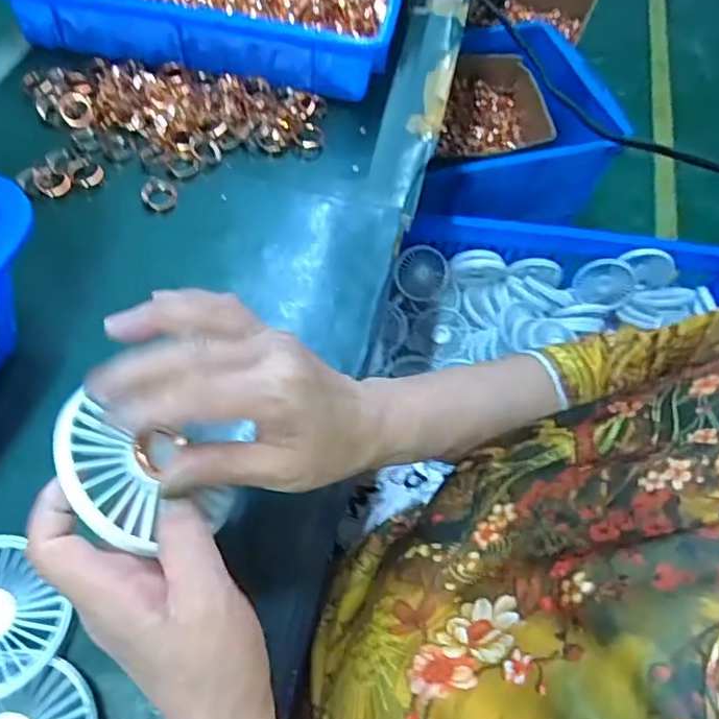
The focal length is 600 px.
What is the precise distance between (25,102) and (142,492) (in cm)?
44.1

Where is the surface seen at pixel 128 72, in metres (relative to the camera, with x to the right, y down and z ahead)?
(-0.212, -0.260, 0.529)

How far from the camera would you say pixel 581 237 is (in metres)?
1.005

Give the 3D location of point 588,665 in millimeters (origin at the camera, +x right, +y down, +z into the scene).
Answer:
(67, 93, 193)

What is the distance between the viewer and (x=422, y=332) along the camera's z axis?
39.70 inches

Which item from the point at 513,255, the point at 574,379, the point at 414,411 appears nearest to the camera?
the point at 414,411

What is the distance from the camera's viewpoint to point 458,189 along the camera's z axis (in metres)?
1.196

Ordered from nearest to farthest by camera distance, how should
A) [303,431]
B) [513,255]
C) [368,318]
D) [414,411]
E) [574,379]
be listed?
[303,431] < [414,411] < [574,379] < [368,318] < [513,255]

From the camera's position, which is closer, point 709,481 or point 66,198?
point 709,481

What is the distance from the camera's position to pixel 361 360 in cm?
42.9

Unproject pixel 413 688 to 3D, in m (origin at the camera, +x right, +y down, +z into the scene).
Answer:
(0.018, 0.123, 0.225)

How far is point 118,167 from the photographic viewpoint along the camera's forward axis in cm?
48.6

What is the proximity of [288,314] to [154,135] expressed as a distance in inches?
8.12

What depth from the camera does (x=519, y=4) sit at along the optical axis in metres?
1.662

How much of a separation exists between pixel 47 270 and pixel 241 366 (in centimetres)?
27.1

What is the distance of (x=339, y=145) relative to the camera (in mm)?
538

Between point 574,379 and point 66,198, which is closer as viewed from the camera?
point 574,379

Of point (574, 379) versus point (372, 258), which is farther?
point (372, 258)

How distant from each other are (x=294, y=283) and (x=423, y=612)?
0.271 m

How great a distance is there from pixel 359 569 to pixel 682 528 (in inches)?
8.00

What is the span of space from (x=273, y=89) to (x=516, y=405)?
0.376 m

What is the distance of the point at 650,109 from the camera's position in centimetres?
181.7

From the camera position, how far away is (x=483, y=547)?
0.870 feet
